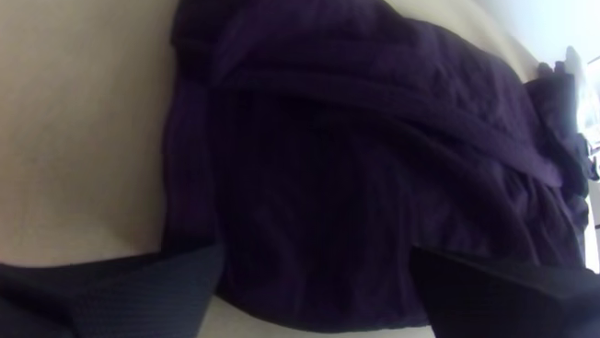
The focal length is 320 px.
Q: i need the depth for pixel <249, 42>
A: around 15.0 cm
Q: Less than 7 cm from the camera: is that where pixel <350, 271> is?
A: no
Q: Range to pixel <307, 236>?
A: around 14.1 cm
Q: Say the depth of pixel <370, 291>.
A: around 14.1 cm
